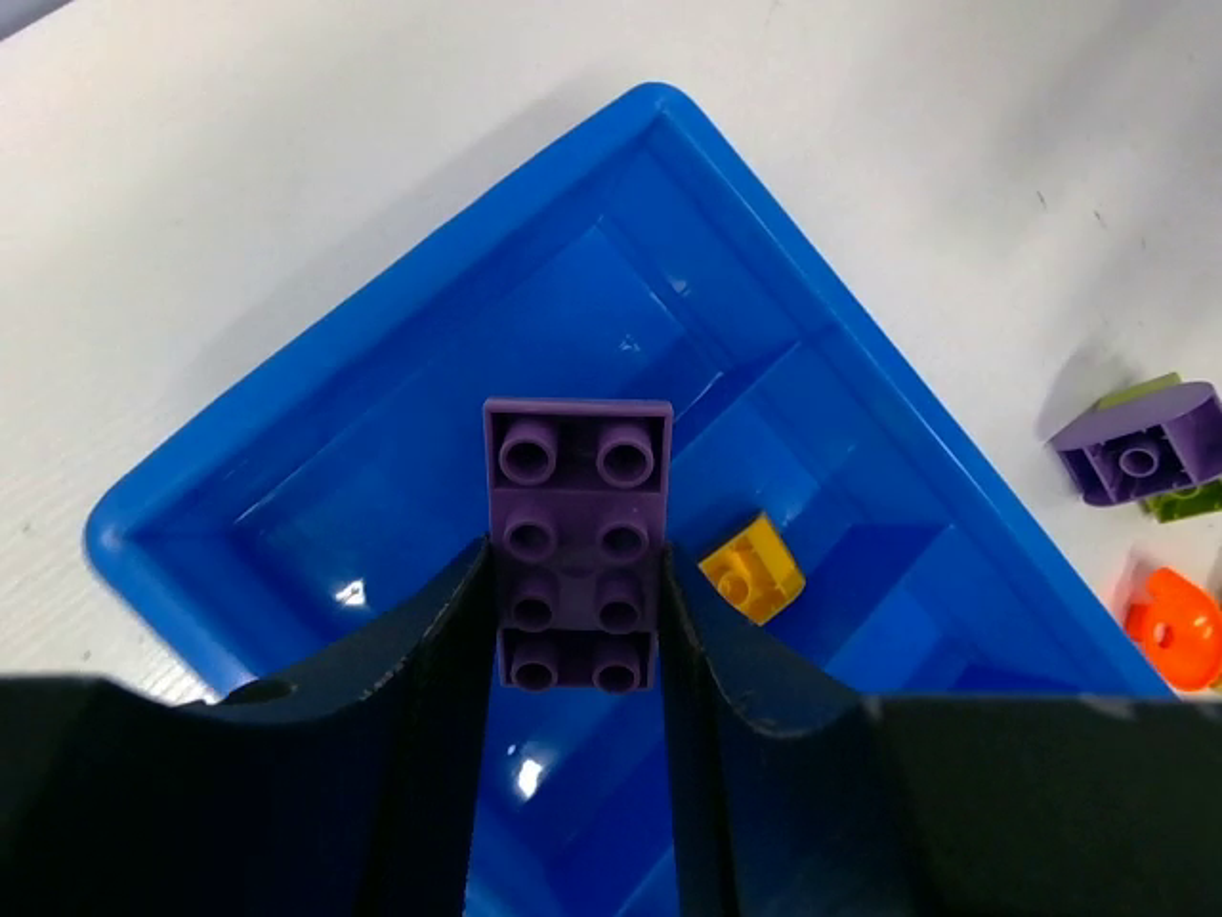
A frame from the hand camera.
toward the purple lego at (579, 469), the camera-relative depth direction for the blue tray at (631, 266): closer
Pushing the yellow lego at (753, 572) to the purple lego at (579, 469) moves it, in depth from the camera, closer
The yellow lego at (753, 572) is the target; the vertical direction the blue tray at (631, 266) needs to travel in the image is down.
